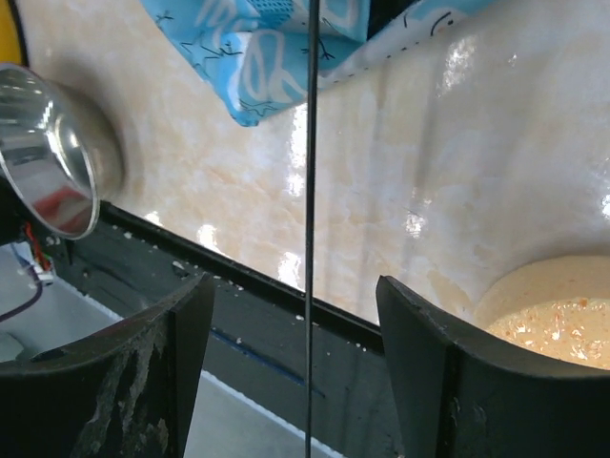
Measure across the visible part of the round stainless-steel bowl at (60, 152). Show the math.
Physical size ≈ 12.5 cm
Edges: (61, 85), (61, 235)
Apparent size = 235 − 85 = 150 px
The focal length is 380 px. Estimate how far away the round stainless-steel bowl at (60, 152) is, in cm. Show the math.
Distance from the camera = focal length × physical size ÷ apparent size = 380 × 12.5 ÷ 150 = 31.7 cm
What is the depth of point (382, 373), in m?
0.250
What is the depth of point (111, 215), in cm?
35.3
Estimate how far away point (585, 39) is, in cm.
13.8
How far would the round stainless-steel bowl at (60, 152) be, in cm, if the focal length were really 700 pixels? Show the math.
Distance from the camera = focal length × physical size ÷ apparent size = 700 × 12.5 ÷ 150 = 58.3 cm
